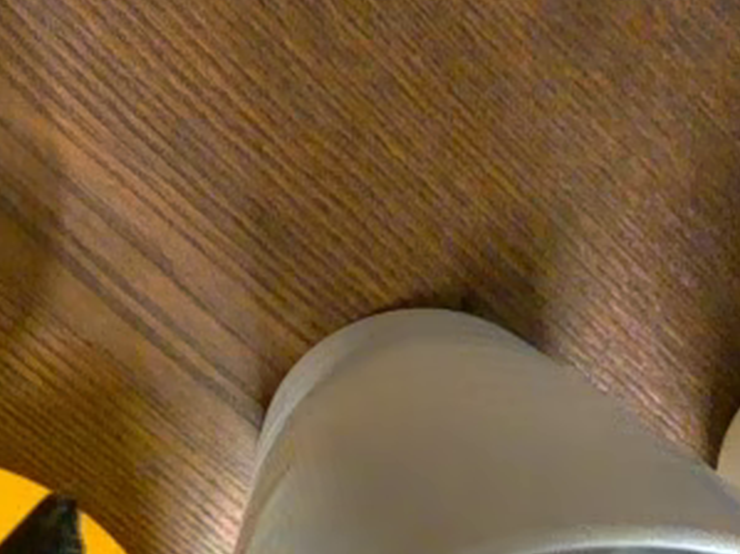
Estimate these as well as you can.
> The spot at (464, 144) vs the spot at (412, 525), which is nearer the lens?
the spot at (412, 525)
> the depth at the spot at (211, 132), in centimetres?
14.0 cm
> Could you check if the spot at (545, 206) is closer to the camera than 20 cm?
yes
